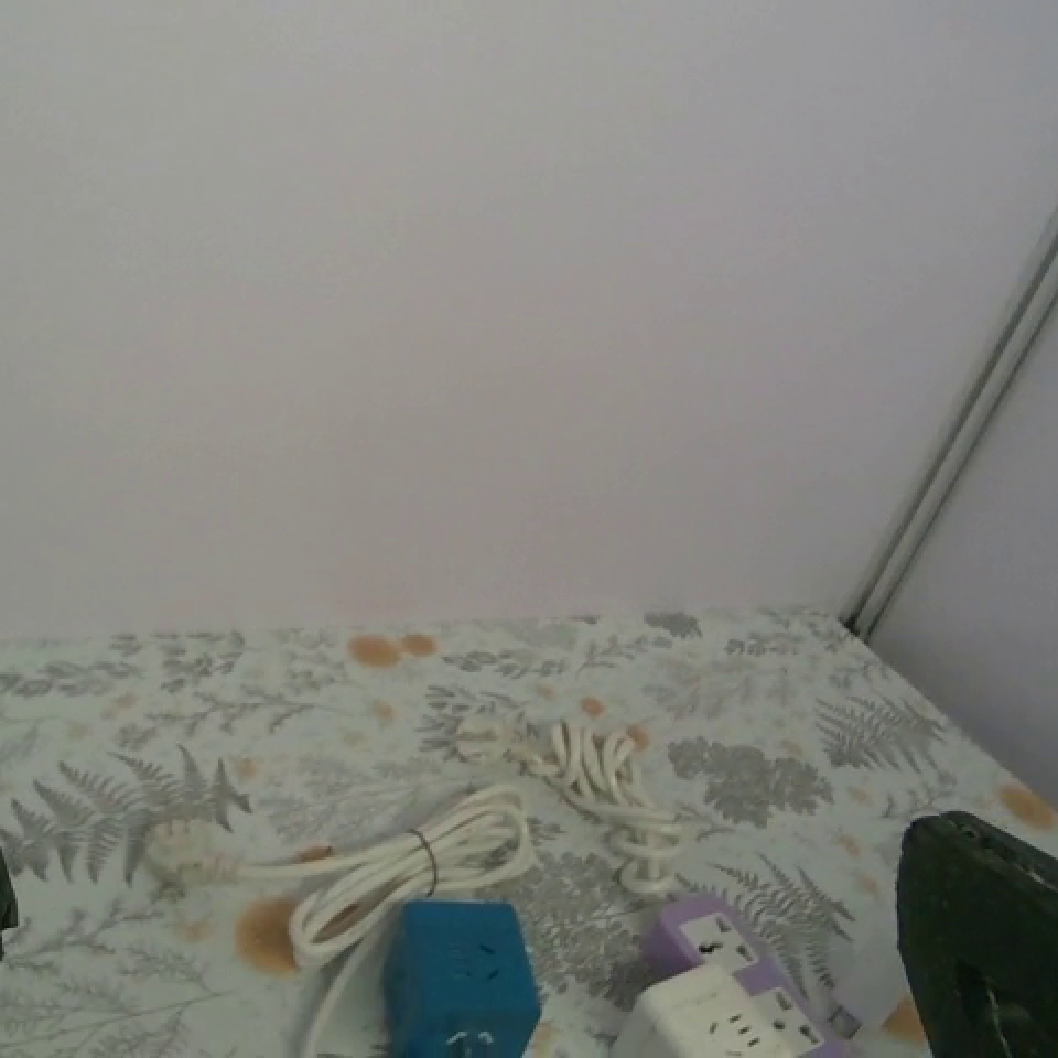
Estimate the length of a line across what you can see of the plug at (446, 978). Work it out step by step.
Actual size ≈ 7.4 cm
Opposite edges: (382, 978), (532, 978)
Size in pixels = 532 - 382 = 150 px
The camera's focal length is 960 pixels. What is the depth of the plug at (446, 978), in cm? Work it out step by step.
Distance from the camera = focal length × actual size / size in pixels = 960 × 7.4 / 150 = 47.4 cm
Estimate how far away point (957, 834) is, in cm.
8.4
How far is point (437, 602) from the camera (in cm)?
77.9
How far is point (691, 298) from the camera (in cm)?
70.3
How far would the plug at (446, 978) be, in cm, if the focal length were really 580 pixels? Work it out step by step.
Distance from the camera = focal length × actual size / size in pixels = 580 × 7.4 / 150 = 28.6 cm
